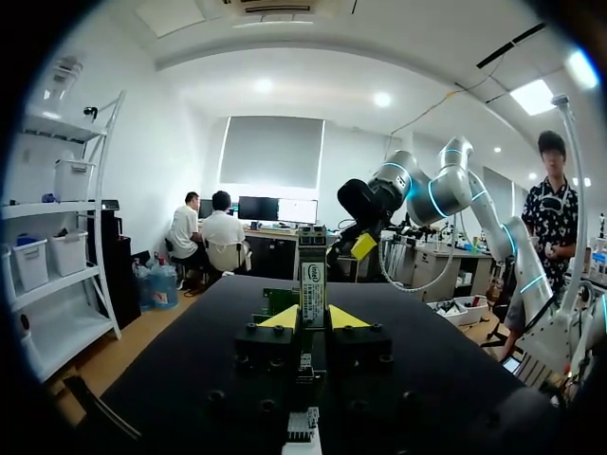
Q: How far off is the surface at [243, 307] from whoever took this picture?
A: The surface at [243, 307] appears at a camera distance of 1.5 ft.
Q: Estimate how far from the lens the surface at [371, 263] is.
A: The depth of the surface at [371, 263] is 9.7 ft.
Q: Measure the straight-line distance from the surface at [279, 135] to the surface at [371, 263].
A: The actual distance between the surface at [279, 135] and the surface at [371, 263] is close to 8.2 ft.
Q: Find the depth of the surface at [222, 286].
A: The depth of the surface at [222, 286] is 1.9 ft.
